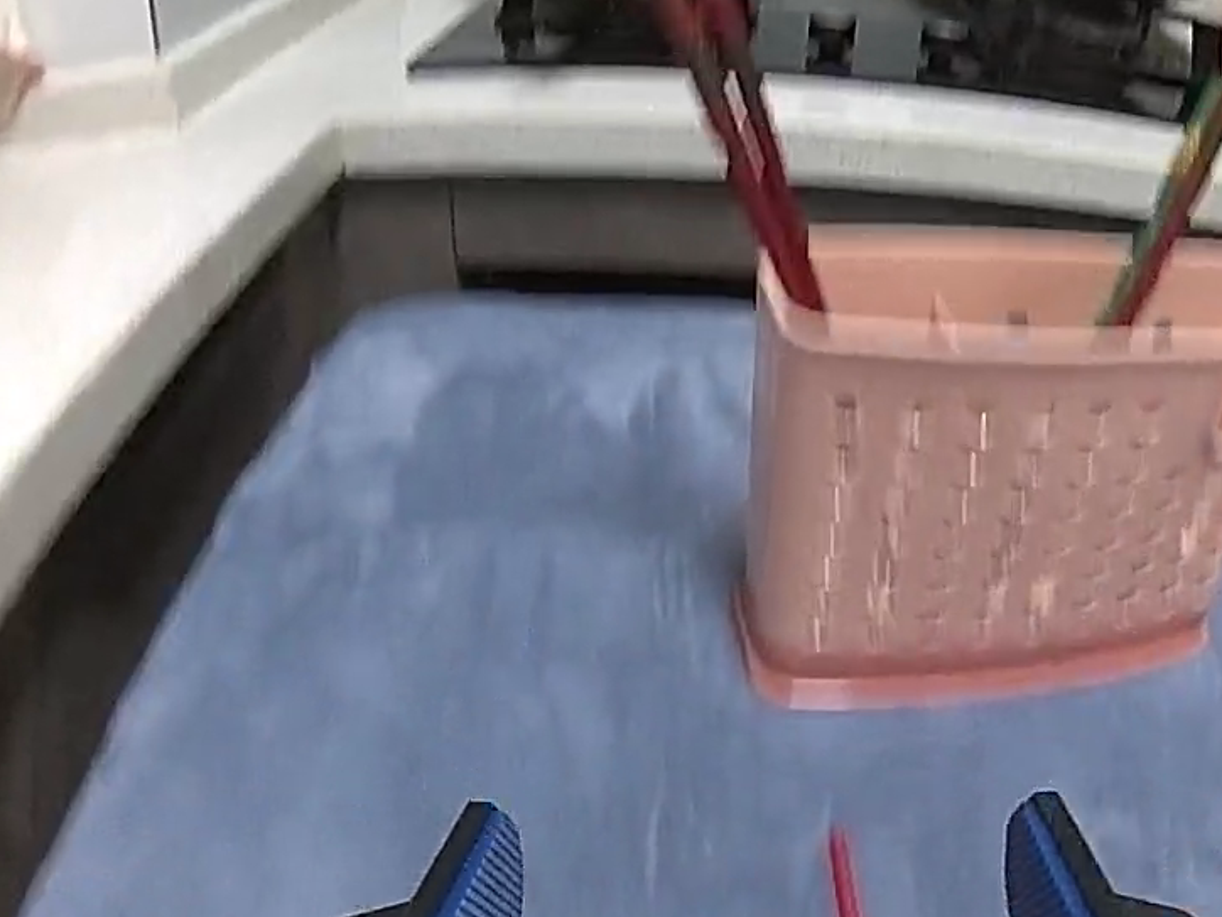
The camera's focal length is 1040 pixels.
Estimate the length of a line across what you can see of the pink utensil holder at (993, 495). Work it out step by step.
Real size ≈ 15.8 cm
Edge pixels: (1015, 680), (1029, 231)
Size in pixels = √((1029 - 1015)² + (680 - 231)²) = 449 px
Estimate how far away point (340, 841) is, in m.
0.305
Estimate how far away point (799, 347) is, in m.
0.270
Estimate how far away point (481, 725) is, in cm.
34.5
